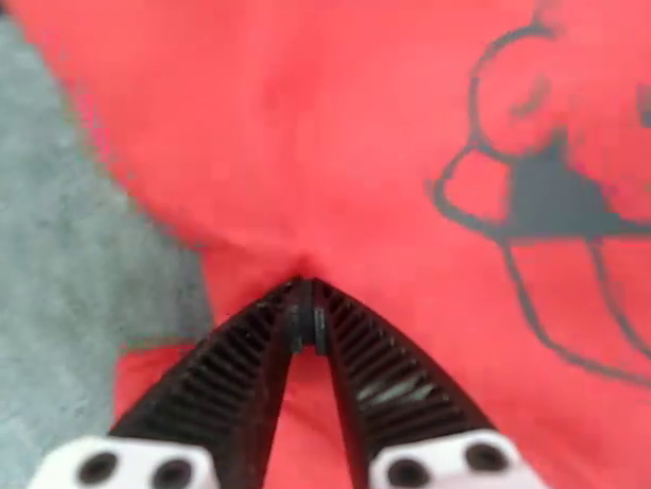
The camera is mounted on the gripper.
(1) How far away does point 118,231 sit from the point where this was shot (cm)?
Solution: 12.7
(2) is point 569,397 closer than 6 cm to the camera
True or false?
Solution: false
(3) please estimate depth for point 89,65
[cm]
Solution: 11.0
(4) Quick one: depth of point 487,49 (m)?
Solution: 0.110
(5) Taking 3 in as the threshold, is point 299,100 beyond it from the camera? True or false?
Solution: true
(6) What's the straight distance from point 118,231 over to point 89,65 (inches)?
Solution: 1.6
